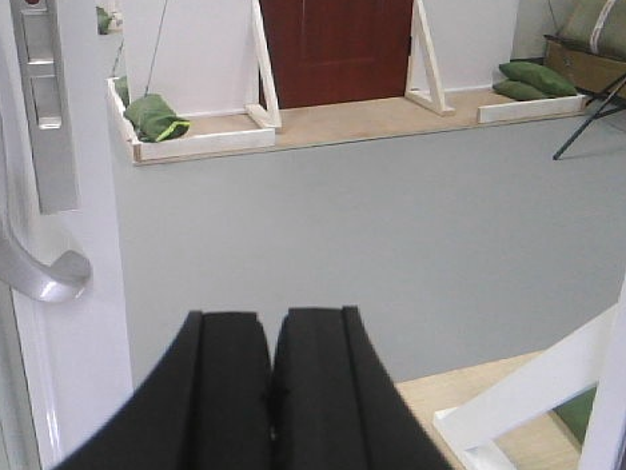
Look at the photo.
What's the camera's distance to pixel x=279, y=454 (metres)? Digits only.
=> 0.08
Give me the range from the camera to pixel x=546, y=294. (in metres) Digits only.
=> 1.97
Which sits further from the lens, pixel x=509, y=204 or pixel x=60, y=170?
=> pixel x=509, y=204
does the camera sit more than 1 m from pixel x=450, y=223
(Y/N)
=> Y.
Find the distance between pixel x=274, y=371 and the camera. (in metres) Digits only.
=> 0.10
Can you tell how far pixel x=163, y=271 is from the camera (metres)? Digits only.
=> 1.98
I'm wondering how far pixel x=450, y=223 is from pixel x=279, y=454. (in metres) Digits only.
=> 2.31
